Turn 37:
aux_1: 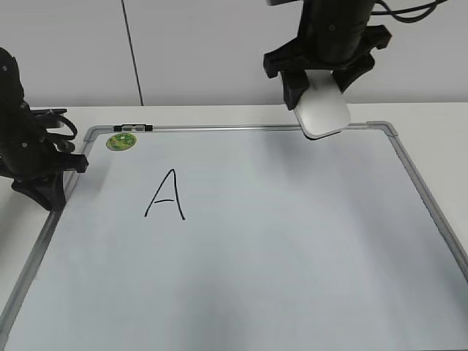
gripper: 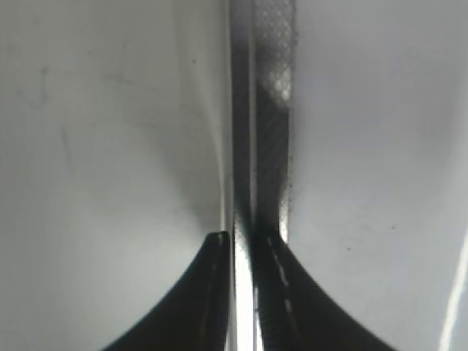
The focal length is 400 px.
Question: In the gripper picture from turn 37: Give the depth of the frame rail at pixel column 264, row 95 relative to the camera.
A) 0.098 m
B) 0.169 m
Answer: A)

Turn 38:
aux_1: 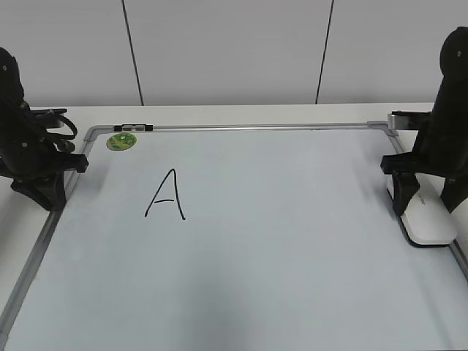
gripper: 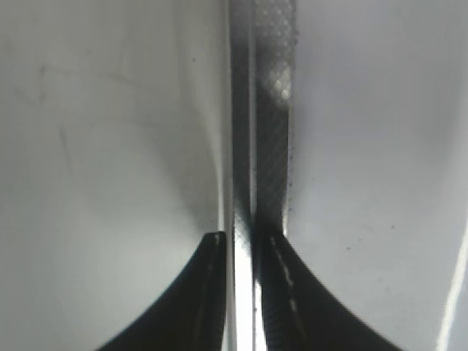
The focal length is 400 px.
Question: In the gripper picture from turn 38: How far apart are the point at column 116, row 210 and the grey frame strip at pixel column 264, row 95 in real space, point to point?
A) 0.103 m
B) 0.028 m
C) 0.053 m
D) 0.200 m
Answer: C)

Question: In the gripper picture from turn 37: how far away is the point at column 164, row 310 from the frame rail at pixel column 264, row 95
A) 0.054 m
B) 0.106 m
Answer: A)

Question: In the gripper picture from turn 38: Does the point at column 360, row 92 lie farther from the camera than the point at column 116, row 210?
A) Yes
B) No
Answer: B)

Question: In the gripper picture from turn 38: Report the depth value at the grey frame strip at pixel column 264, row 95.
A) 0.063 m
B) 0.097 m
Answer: B)

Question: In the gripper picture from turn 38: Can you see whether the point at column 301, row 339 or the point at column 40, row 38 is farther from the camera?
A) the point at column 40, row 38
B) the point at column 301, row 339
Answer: A)

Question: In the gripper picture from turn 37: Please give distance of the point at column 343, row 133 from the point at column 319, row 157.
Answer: 0.008 m

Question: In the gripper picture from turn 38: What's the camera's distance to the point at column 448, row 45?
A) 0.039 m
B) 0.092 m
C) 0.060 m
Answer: B)

